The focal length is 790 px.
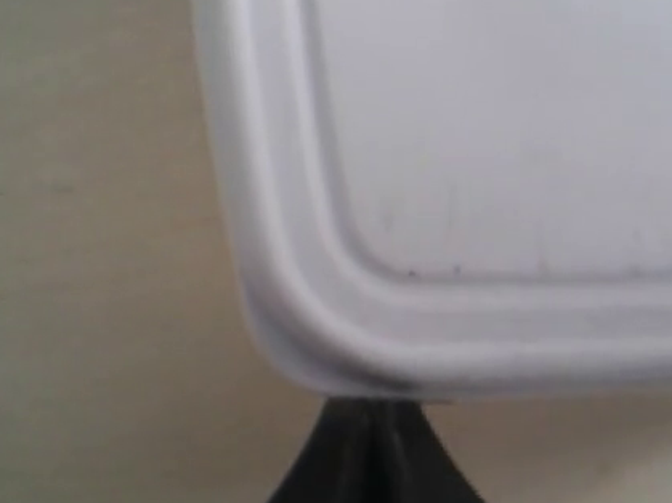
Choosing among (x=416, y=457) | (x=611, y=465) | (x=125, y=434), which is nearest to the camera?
(x=416, y=457)

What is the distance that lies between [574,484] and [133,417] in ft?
0.330

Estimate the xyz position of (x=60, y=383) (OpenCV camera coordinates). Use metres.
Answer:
(-0.055, 0.026, 0.161)

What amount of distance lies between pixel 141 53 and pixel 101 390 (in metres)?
0.071

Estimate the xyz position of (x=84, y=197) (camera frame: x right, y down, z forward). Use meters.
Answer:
(-0.052, -0.011, 0.165)

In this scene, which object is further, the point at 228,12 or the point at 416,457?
the point at 228,12

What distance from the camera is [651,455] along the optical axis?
188mm

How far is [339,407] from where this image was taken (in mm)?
110

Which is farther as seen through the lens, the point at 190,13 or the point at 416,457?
the point at 190,13

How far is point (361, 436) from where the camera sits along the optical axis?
101 mm

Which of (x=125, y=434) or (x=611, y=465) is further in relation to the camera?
(x=611, y=465)

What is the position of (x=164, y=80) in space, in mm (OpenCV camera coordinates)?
(-37, -37, 172)

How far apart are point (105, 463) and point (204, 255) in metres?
0.046

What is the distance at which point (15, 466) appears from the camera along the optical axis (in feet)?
0.516

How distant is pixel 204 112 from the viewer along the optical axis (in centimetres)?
17.3

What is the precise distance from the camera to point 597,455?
0.607 ft

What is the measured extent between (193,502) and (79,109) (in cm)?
8.5

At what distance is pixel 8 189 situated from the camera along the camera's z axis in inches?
6.40

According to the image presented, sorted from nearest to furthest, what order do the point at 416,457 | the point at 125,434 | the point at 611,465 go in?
the point at 416,457 < the point at 125,434 < the point at 611,465

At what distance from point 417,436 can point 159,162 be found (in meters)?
0.094

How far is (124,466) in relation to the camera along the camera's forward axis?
162mm

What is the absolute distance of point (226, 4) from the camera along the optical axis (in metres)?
0.166

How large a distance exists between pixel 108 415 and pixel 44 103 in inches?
2.58
